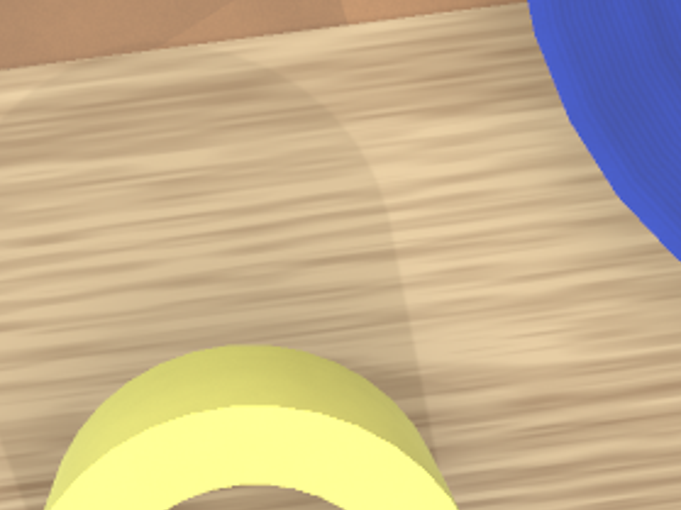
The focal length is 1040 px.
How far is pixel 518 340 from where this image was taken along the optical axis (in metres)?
0.295

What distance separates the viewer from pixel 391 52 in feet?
0.899

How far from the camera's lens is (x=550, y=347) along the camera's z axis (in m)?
0.296

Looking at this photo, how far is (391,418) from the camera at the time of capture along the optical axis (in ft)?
0.889

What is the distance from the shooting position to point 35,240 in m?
0.273

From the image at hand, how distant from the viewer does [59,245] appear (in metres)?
0.274

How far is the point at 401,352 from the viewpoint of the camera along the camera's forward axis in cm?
29.2

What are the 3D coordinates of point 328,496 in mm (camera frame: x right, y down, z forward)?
(-3, 57, 246)

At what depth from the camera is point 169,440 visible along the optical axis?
0.784ft

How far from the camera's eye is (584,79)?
0.262 metres
